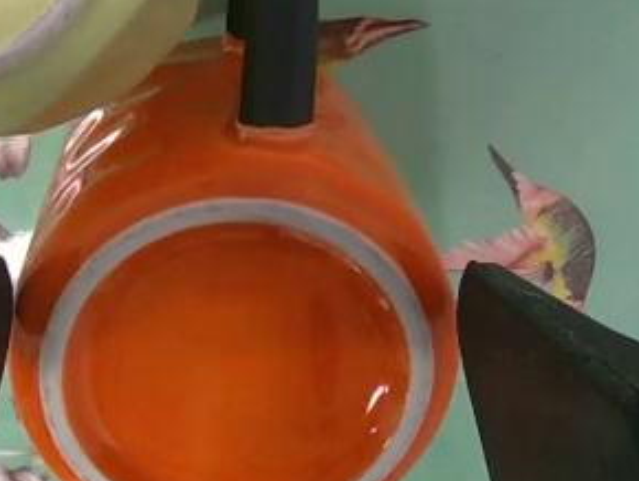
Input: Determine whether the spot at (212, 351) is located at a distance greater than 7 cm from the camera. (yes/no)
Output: yes
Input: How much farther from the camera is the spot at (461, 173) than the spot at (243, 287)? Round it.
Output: My estimate is 9 cm.
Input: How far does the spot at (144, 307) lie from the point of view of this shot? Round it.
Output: Maybe 15 cm.
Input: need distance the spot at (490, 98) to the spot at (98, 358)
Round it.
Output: Just about 13 cm.
